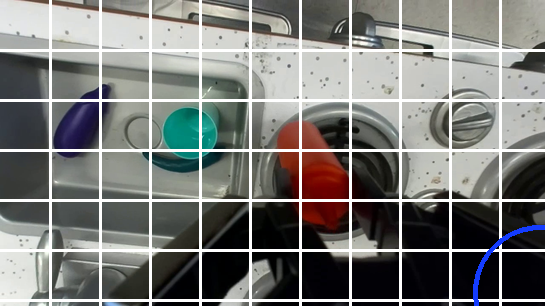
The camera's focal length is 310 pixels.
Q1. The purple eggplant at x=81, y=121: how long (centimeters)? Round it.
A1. 8

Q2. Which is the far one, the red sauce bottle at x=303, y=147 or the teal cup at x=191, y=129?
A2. teal cup

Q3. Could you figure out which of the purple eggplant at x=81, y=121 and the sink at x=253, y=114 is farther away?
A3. purple eggplant

